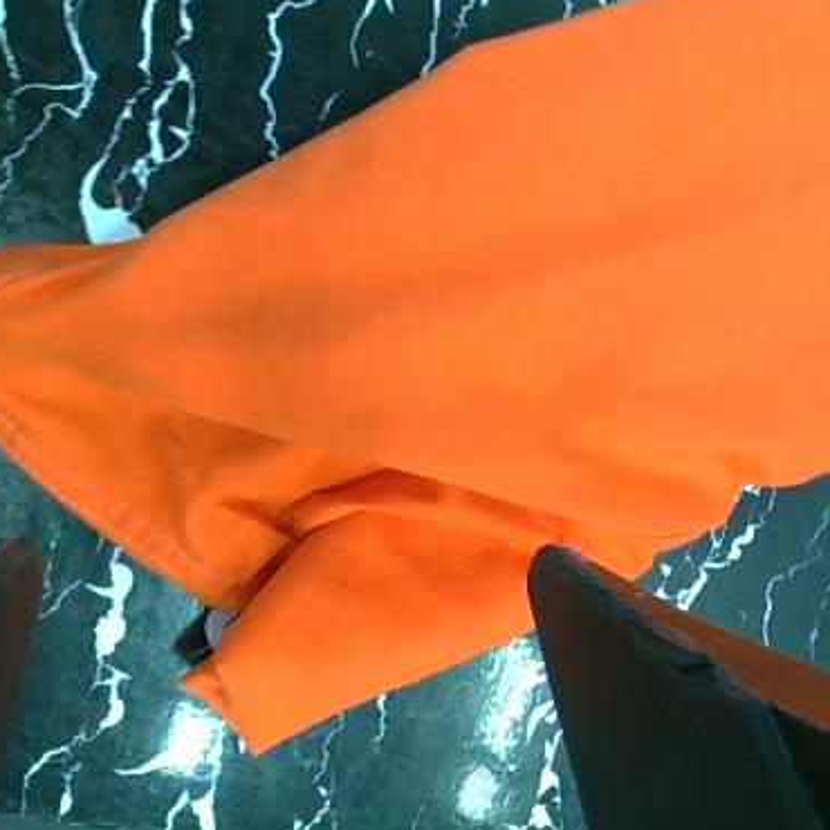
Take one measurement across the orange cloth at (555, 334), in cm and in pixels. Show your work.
Physical size ≈ 14.3 cm
Edge pixels: (446, 65), (648, 562)
Size in the image = sqrt((648 - 446)^2 + (562 - 65)^2) = 536 px
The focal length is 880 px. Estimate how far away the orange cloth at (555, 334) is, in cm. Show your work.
Distance from the camera = focal length * physical size / size in the image = 880 * 14.3 / 536 = 23.5 cm
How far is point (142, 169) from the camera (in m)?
0.243
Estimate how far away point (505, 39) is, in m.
0.226
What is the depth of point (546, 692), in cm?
29.5
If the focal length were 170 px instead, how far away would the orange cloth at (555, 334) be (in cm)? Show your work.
Distance from the camera = focal length * physical size / size in the image = 170 * 14.3 / 536 = 4.5 cm
